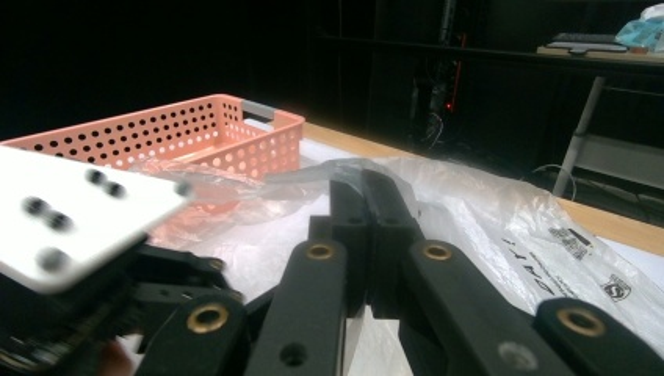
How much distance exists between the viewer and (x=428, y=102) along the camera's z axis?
1.926m

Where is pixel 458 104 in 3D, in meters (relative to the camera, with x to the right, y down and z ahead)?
(0.707, -0.467, 1.896)

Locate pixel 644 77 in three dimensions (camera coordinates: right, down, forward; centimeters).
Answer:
(70.5, -24.9, 76.3)

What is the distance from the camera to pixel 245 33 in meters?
1.218

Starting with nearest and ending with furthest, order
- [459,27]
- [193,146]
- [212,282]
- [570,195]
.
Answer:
[212,282], [193,146], [570,195], [459,27]

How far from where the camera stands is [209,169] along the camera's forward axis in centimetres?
35.0

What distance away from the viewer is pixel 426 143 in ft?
6.587

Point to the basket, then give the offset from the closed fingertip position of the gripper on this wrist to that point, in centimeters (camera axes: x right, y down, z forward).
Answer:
[194,129], offset (-23.1, -10.2, 44.1)

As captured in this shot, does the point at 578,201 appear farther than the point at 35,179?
Yes

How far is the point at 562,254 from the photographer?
290mm

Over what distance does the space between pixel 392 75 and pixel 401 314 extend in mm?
1656

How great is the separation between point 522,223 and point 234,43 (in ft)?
3.754

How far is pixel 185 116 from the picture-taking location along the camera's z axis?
51.9 cm

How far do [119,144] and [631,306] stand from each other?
57.0 centimetres

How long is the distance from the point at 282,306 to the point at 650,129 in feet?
5.707

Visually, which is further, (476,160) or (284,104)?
(476,160)

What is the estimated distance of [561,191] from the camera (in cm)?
150.7

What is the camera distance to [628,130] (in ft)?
4.333
